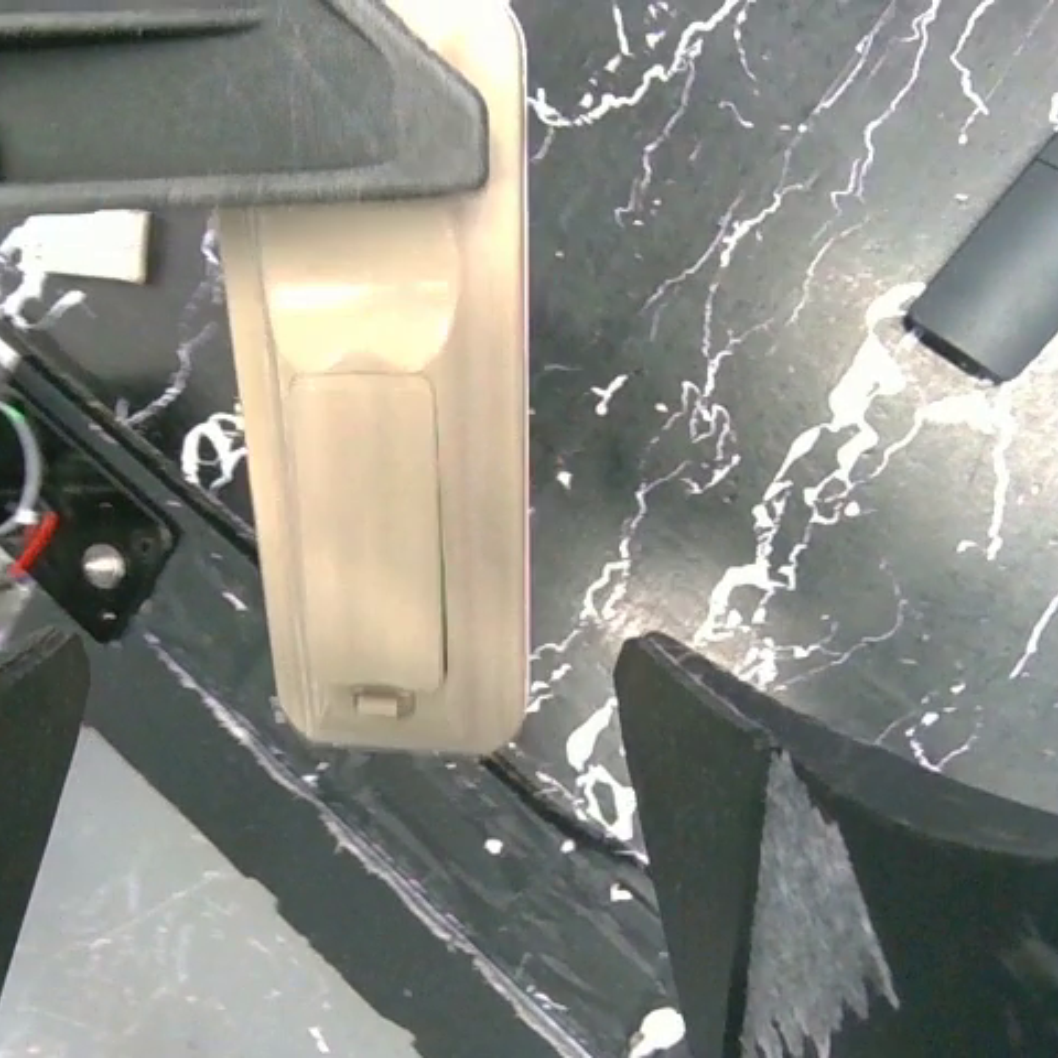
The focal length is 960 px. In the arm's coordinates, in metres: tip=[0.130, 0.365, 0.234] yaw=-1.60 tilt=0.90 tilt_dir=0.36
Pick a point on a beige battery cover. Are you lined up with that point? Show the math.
Beige battery cover: at (378, 287)
Spot straight below the gripper: (400, 632)
Gap right in the picture ≈ 0.004 m
Gap up in the picture ≈ 0.056 m
Picture right, in the arm's axes = (cos(yaw), sin(yaw)) = (cos(-1.60), sin(-1.60)) = (-0.029, -1.000)
Picture up, in the arm's axes = (-sin(yaw), cos(yaw)) = (1.000, -0.029)
Move = gap right × picture right + gap up × picture up = 0.004 × (-0.029, -1.000) + 0.056 × (1.000, -0.029) = (0.056, -0.006) m
Target = tip + move = (0.130, 0.365) + (0.056, -0.006) = (0.186, 0.359) m
Distance to move = √(0.056² + (-0.006)²) = 0.056 m
Lined up (within 0.02 m)? 0.056 ≥ 0.02, so no
